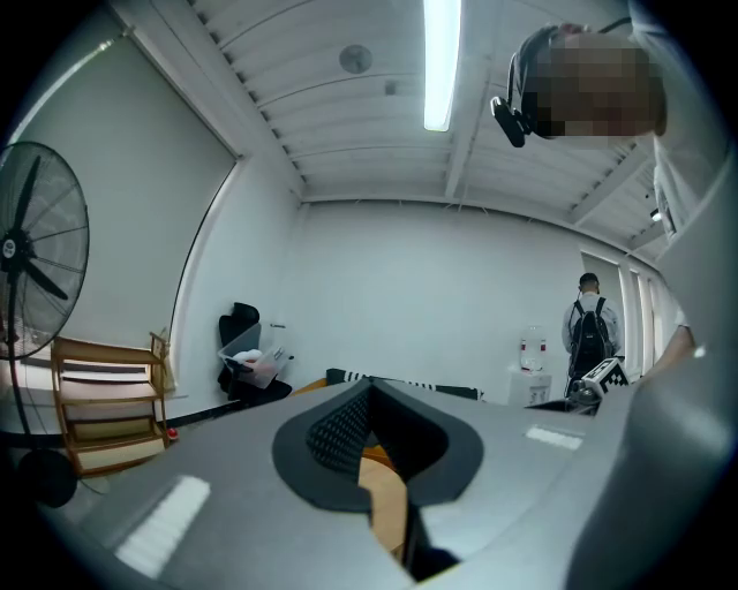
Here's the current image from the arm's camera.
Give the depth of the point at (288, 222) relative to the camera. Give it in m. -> 2.080m
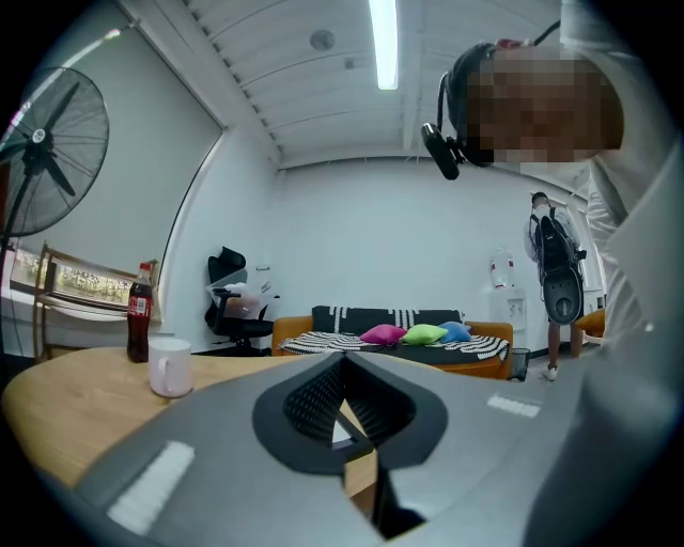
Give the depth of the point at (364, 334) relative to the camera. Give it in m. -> 1.171m
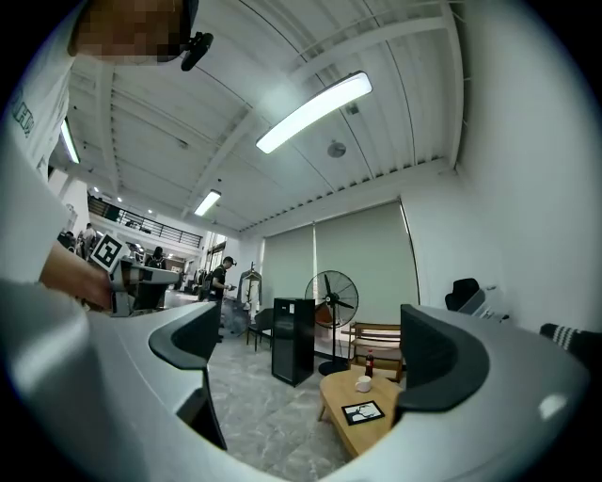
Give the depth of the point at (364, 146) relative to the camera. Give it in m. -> 1.618m
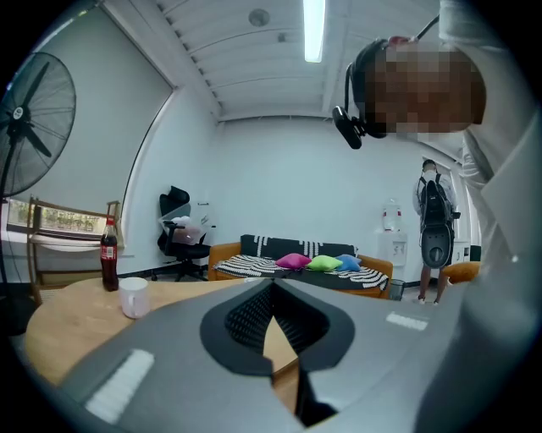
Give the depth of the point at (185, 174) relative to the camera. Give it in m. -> 1.577m
